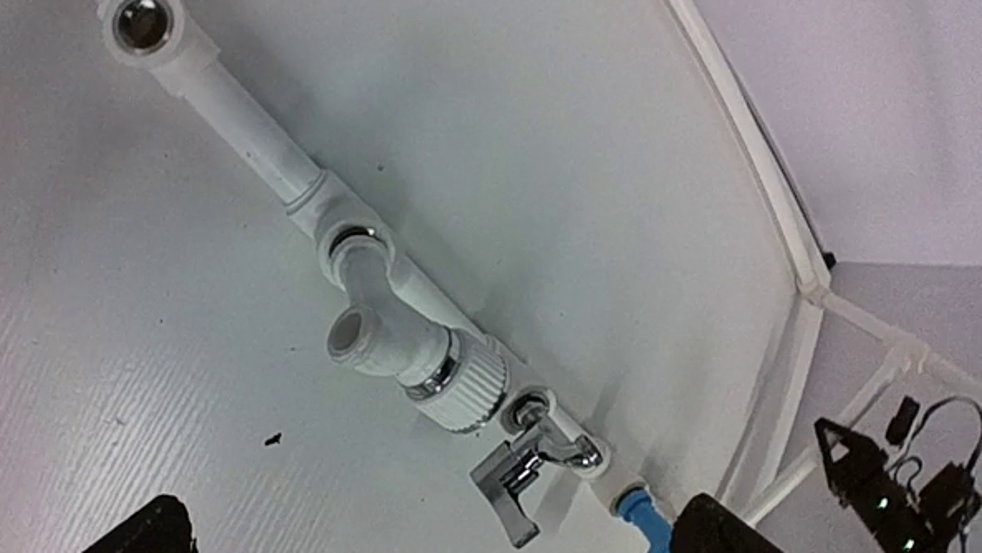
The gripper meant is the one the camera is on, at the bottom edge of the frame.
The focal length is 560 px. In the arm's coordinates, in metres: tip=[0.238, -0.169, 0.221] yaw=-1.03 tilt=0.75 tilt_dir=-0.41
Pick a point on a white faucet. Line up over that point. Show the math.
White faucet: at (403, 338)
Spot straight below the gripper: (185, 333)
Gap right in the image ≈ 0.046 m
Gap up in the image ≈ 0.017 m
Image right, in the arm's axes = (cos(yaw), sin(yaw)) = (cos(-1.03), sin(-1.03)) = (0.515, -0.857)
Image up, in the arm's axes = (-sin(yaw), cos(yaw)) = (0.857, 0.515)
Move = gap right × image right + gap up × image up = 0.046 × (0.515, -0.857) + 0.017 × (0.857, 0.515) = (0.038, -0.031) m
New position = tip + move = (0.238, -0.169) + (0.038, -0.031) = (0.276, -0.200) m
Distance to move = √(0.038² + (-0.031)²) = 0.049 m
Lined up before moving (within 0.02 m)? 0.049 ≥ 0.02, so no
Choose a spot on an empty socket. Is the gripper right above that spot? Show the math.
Empty socket: at (138, 24)
Spot straight below the gripper: (185, 333)
Gap right in the image ≈ -0.033 m
Gap up in the image ≈ 0.143 m
Image right, in the arm's axes = (cos(yaw), sin(yaw)) = (cos(-1.03), sin(-1.03)) = (0.515, -0.857)
Image up, in the arm's axes = (-sin(yaw), cos(yaw)) = (0.857, 0.515)
Move = gap right × image right + gap up × image up = -0.033 × (0.515, -0.857) + 0.143 × (0.857, 0.515) = (0.106, 0.102) m
New position = tip + move = (0.238, -0.169) + (0.106, 0.102) = (0.344, -0.067) m
Distance to move = √(0.106² + 0.102²) = 0.147 m
Lined up (within 0.02 m)? 0.147 ≥ 0.02, so no
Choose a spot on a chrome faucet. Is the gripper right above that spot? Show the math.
Chrome faucet: at (522, 474)
Spot straight below the gripper: (185, 333)
Gap right in the image ≈ 0.154 m
Gap up in the image ≈ -0.084 m
Image right, in the arm's axes = (cos(yaw), sin(yaw)) = (cos(-1.03), sin(-1.03)) = (0.515, -0.857)
Image up, in the arm's axes = (-sin(yaw), cos(yaw)) = (0.857, 0.515)
Move = gap right × image right + gap up × image up = 0.154 × (0.515, -0.857) + (-0.084) × (0.857, 0.515) = (0.007, -0.175) m
New position = tip + move = (0.238, -0.169) + (0.007, -0.175) = (0.245, -0.344) m
Distance to move = √(0.007² + (-0.175)²) = 0.175 m
Lined up (within 0.02 m)? 0.175 ≥ 0.02, so no
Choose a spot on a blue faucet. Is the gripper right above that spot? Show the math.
Blue faucet: at (654, 532)
Spot straight below the gripper: (185, 333)
Gap right in the image ≈ 0.277 m
Gap up in the image ≈ -0.169 m
Image right, in the arm's axes = (cos(yaw), sin(yaw)) = (cos(-1.03), sin(-1.03)) = (0.515, -0.857)
Image up, in the arm's axes = (-sin(yaw), cos(yaw)) = (0.857, 0.515)
Move = gap right × image right + gap up × image up = 0.277 × (0.515, -0.857) + (-0.169) × (0.857, 0.515) = (-0.002, -0.324) m
New position = tip + move = (0.238, -0.169) + (-0.002, -0.324) = (0.236, -0.493) m
Distance to move = √((-0.002)² + (-0.324)²) = 0.324 m
Lined up (within 0.02 m)? 0.324 ≥ 0.02, so no
